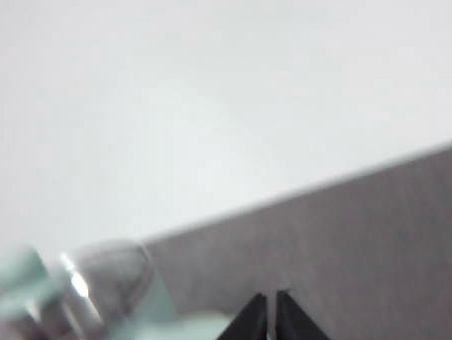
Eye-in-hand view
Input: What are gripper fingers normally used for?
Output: They are used to grasp and hold objects.
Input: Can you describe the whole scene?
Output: The view is blurry, with a plain white area above a dark grey surface. At the lower left is a shiny, see-through item with pale green parts. Two dark pointed tips, likely the gripper's, show at the bottom edge.
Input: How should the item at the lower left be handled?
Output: Gently, with a light grip
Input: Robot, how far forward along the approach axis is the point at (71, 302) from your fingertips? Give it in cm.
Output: 17.4 centimetres
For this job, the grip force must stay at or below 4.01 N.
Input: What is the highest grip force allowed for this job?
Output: The highest grip force allowed is 4.01 N.
